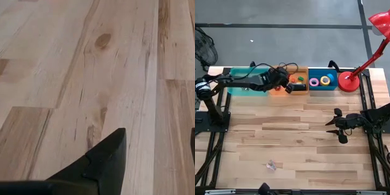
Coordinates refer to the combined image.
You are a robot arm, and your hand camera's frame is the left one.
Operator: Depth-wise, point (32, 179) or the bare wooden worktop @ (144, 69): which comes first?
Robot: Point (32, 179) is closer.
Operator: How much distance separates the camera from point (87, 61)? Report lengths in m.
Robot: 0.234 m or so.
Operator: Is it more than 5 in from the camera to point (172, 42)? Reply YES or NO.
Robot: YES
